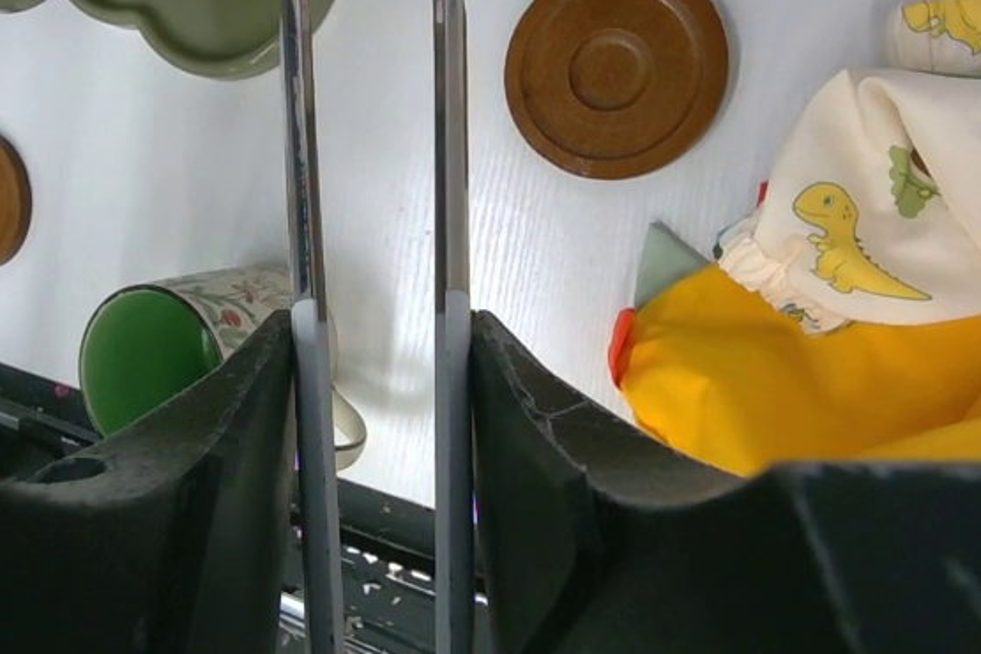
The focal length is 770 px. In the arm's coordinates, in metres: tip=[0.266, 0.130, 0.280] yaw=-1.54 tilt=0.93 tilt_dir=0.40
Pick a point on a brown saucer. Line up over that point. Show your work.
Brown saucer: pixel (615, 71)
Where the gripper would land: (620, 251)
Gap right in the image ≈ -0.002 m
Gap up in the image ≈ 0.090 m
Image right, in the arm's axes = (cos(yaw), sin(yaw)) = (cos(-1.54), sin(-1.54)) = (0.031, -1.000)
Image up, in the arm's axes = (-sin(yaw), cos(yaw)) = (1.000, 0.031)
Move = gap right × image right + gap up × image up = -0.002 × (0.031, -1.000) + 0.090 × (1.000, 0.031) = (0.090, 0.005) m
New position = tip + move = (0.266, 0.130) + (0.090, 0.005) = (0.356, 0.135) m
Distance to move = √(0.090² + 0.005²) = 0.090 m
Lined up before the move (within 0.02 m)? 0.090 ≥ 0.02, so no
